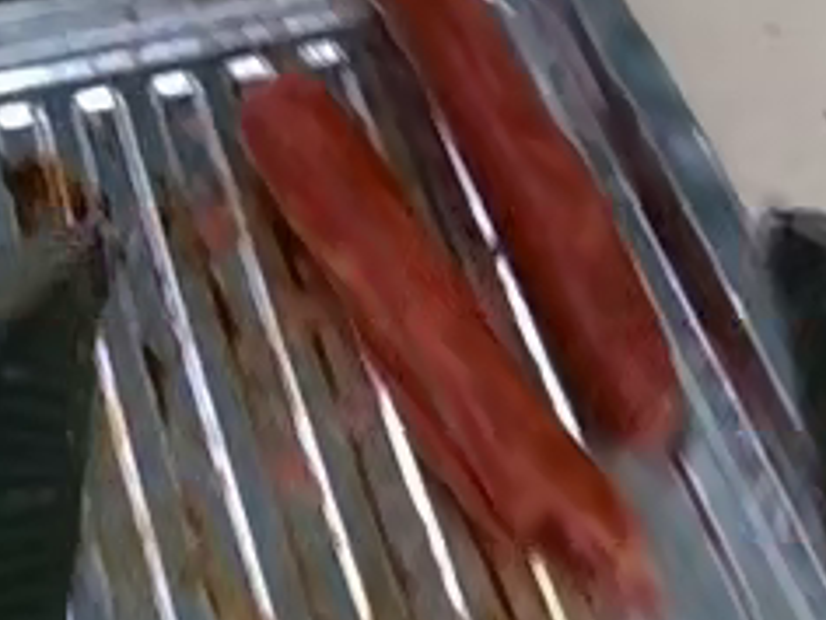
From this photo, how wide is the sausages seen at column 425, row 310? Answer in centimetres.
1.6 cm
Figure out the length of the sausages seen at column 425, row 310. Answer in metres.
0.087 m
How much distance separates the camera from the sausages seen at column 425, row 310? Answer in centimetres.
18.5 cm
